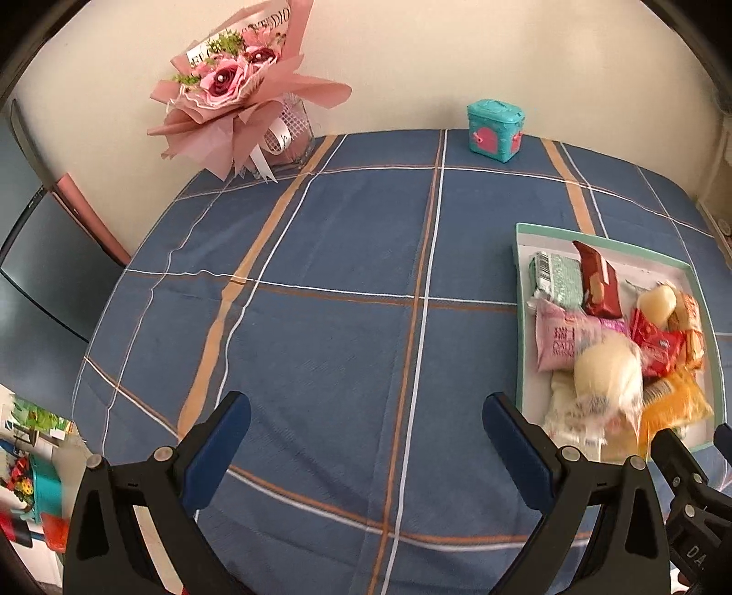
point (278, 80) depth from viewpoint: 26 centimetres
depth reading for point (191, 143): 29 centimetres
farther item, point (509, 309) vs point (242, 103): Point (242, 103)
